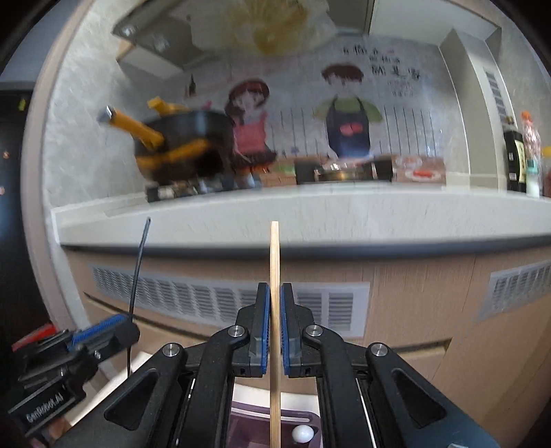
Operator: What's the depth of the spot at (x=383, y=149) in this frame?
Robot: That's 65.2 cm.
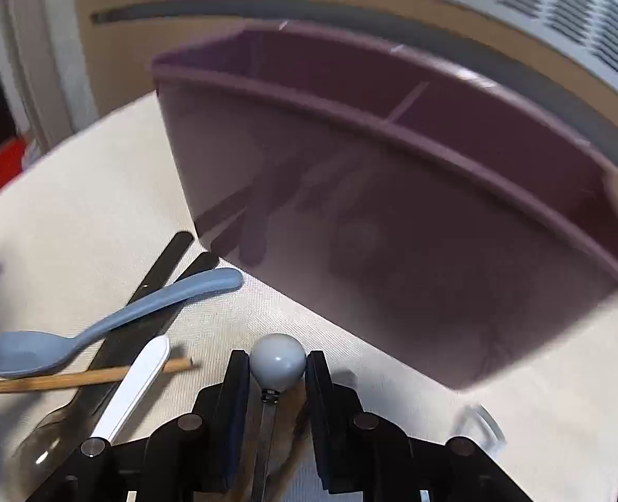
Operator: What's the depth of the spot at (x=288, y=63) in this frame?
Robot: That's 15.6 cm.
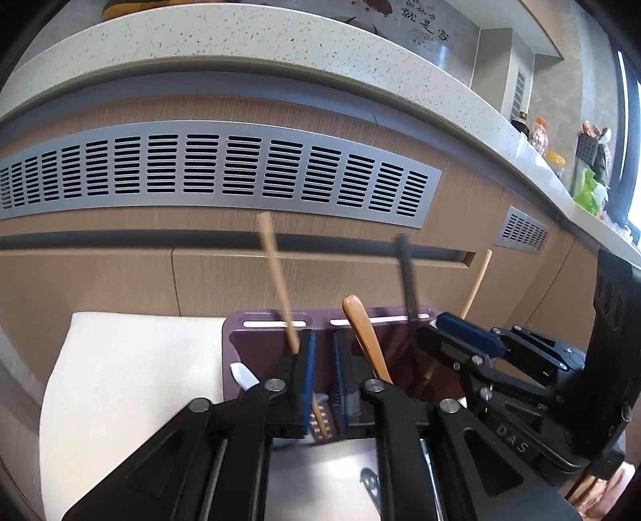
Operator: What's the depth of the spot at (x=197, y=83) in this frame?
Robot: That's 13.7 cm.
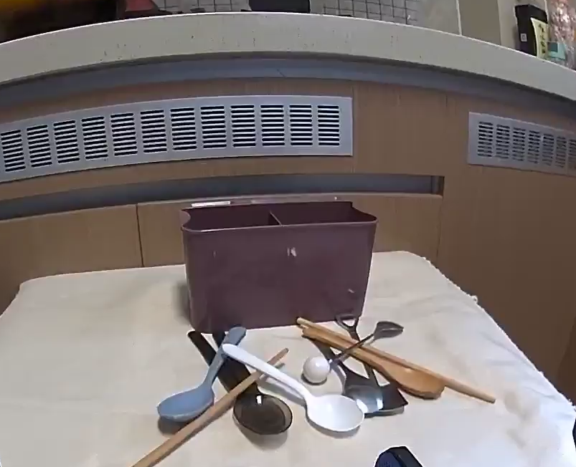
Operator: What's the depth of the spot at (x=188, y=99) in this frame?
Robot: That's 52.2 cm.
